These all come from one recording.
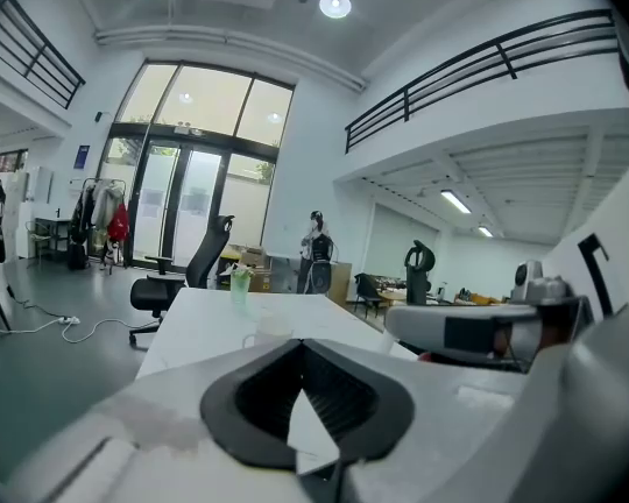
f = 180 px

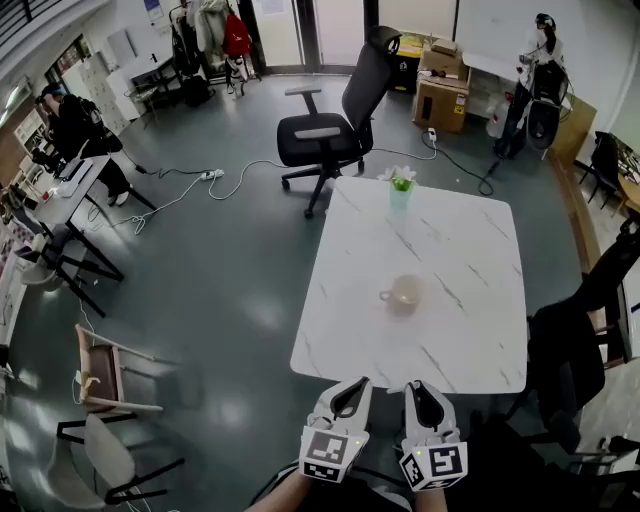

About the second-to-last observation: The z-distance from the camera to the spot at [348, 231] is 3.64 meters.
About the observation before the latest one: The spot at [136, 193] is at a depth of 2.16 meters.
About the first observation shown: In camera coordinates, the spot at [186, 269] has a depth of 1.43 meters.
